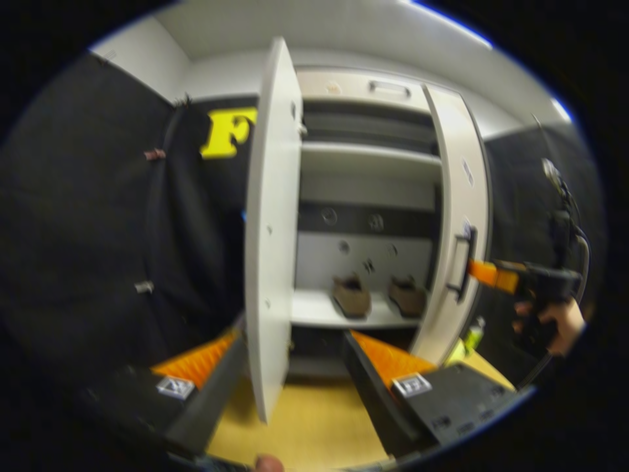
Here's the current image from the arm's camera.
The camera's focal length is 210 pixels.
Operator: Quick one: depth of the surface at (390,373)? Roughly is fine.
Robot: ~3 in
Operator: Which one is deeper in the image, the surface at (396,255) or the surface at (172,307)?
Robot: the surface at (172,307)
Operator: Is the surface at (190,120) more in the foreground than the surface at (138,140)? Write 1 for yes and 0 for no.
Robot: 0
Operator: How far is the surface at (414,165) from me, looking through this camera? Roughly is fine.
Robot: ~19 in
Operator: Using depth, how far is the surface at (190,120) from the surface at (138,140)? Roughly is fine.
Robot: ~13 in
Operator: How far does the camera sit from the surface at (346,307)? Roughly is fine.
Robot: ~19 in
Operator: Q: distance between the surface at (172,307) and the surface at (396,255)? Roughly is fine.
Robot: ~42 in
